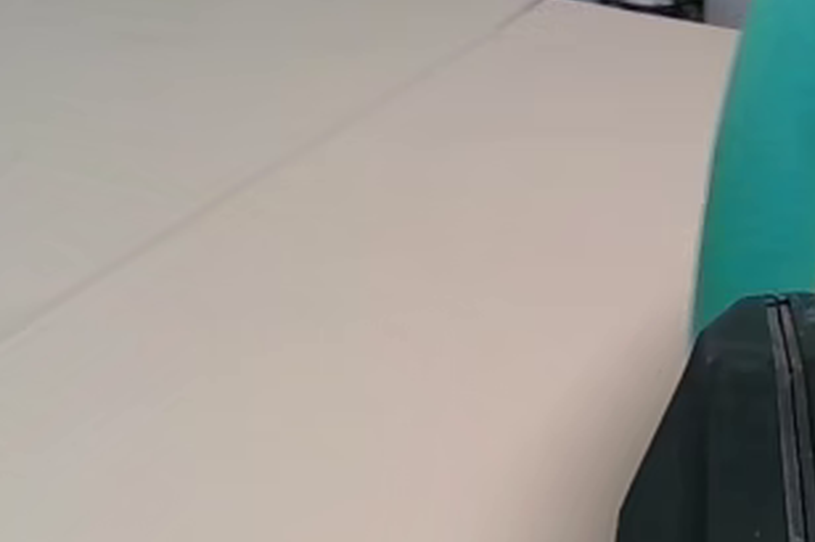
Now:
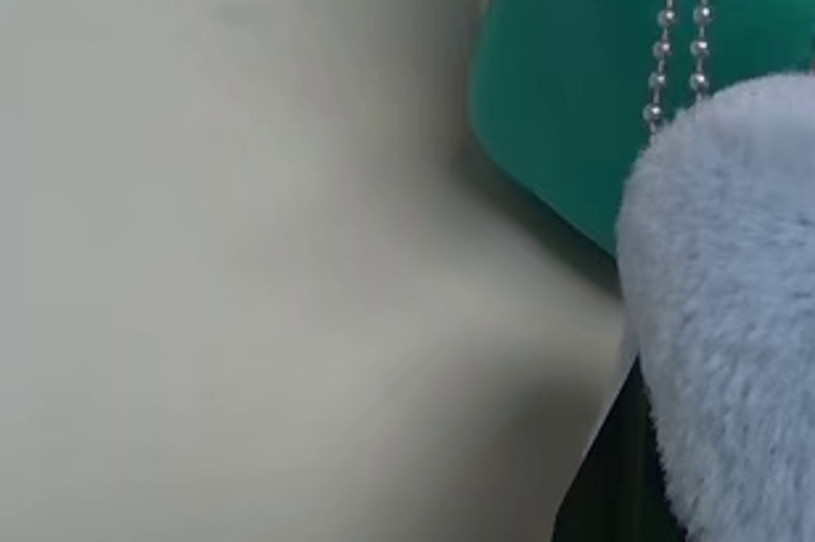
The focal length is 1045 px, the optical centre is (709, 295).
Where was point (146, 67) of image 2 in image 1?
out of view
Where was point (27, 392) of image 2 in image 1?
out of view
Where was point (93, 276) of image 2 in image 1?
out of view
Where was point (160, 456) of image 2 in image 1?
out of view
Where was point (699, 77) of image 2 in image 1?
out of view
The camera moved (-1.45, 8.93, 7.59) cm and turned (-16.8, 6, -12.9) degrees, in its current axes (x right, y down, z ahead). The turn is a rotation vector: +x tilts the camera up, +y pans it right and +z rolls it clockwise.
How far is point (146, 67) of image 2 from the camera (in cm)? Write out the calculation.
Same point in image 1: out of view, so can't triangulate
Depth by eye ≈ 20.6 cm
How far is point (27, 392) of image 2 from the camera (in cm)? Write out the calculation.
Same point in image 1: out of view, so can't triangulate
Depth by eye ≈ 16.3 cm
